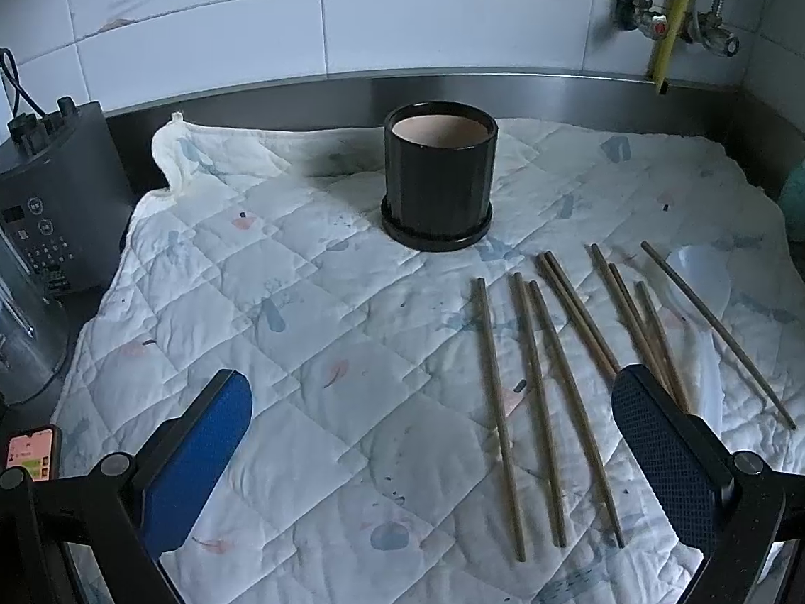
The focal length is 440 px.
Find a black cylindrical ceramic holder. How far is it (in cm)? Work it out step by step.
Location: (438, 183)
Edges: (384, 174), (492, 178)
Apparent size = √((492 - 384)² + (178 - 174)²) = 108 px
Actual size ≈ 9.9 cm
Distance from the camera = focal length × actual size / apparent size = 440 × 9.9 / 108 = 40.3 cm
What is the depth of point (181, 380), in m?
0.291
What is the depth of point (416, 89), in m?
0.492
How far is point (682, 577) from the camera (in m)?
0.182
